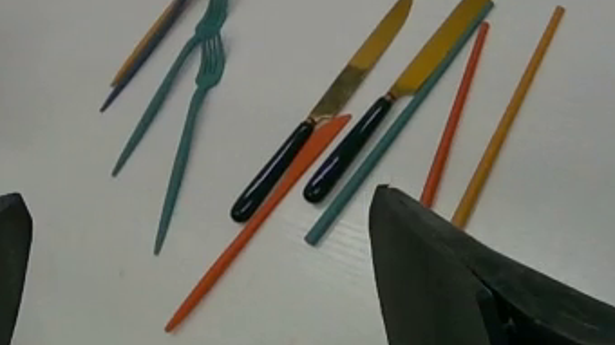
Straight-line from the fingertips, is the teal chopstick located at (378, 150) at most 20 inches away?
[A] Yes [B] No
[A]
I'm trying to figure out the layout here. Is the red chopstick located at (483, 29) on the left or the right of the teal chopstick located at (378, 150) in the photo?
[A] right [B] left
[A]
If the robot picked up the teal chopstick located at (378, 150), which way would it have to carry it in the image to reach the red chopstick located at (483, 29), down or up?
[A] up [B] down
[A]
